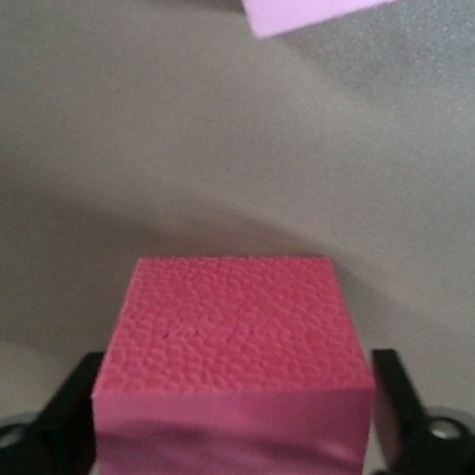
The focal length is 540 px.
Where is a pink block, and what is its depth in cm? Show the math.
Location: (234, 393)
Opposite edges: (97, 379), (372, 379)
Span in the image = 372 - 97 = 275 px
Real span ≈ 5.8 cm
Distance = focal length × real span / span in the image = 540 × 5.8 / 275 = 11.4 cm
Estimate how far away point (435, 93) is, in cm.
15.4
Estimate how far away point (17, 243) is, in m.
0.16
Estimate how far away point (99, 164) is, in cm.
15.2
